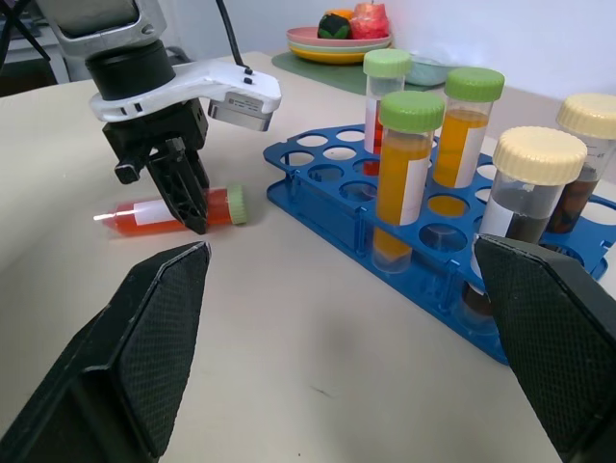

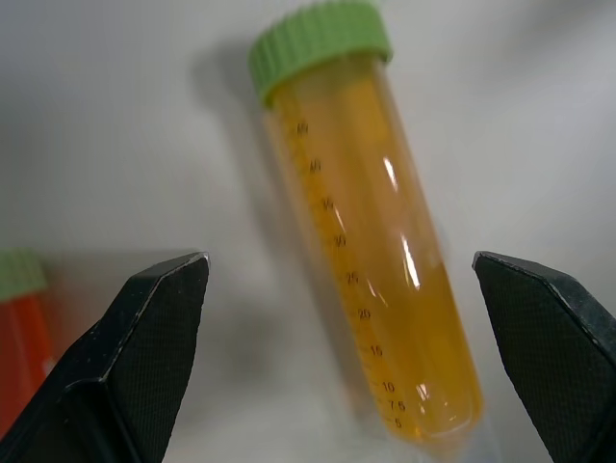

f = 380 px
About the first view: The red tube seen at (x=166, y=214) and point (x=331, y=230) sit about 5.1 inches from each other.
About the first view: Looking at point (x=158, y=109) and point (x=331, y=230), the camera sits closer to point (x=158, y=109).
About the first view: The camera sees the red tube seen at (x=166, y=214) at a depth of 11.7 inches.
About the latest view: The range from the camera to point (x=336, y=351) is 4.5 inches.
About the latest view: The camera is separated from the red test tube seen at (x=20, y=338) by 3.7 inches.
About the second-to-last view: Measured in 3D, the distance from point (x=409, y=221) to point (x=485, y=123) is 3.4 inches.
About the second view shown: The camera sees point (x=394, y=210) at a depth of 3.6 inches.
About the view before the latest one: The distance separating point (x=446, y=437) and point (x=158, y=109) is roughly 9.3 inches.
